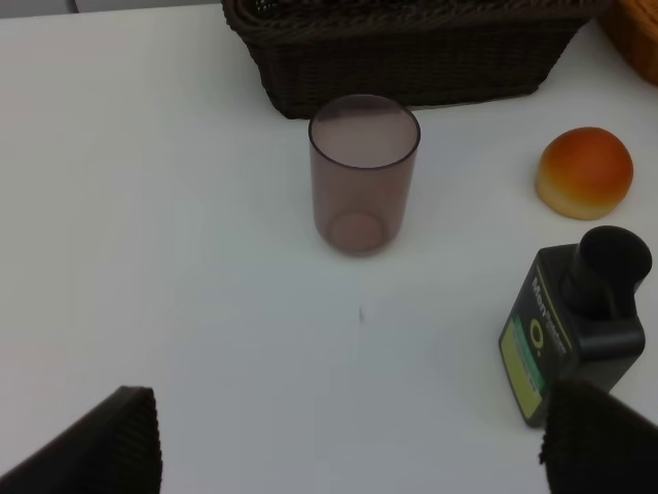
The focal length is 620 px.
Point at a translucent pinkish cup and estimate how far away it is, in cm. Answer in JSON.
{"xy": [365, 170], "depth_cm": 35.3}
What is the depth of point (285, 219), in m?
0.45
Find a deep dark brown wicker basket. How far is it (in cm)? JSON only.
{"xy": [411, 62], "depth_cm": 47.9}
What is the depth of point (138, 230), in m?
0.44
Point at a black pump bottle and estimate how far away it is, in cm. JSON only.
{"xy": [576, 329], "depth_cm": 28.2}
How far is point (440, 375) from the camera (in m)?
0.38
